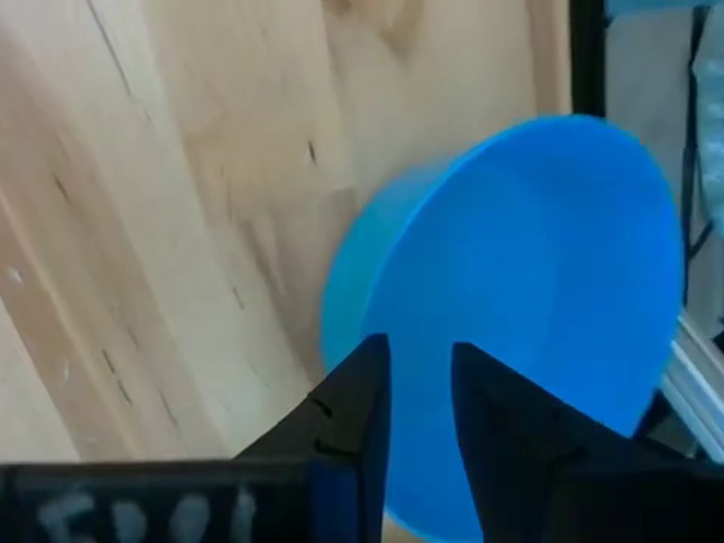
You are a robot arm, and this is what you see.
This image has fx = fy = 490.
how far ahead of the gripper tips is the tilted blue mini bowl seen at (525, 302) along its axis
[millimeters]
68 millimeters

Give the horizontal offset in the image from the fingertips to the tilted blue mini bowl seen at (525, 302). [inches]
1.7 inches right

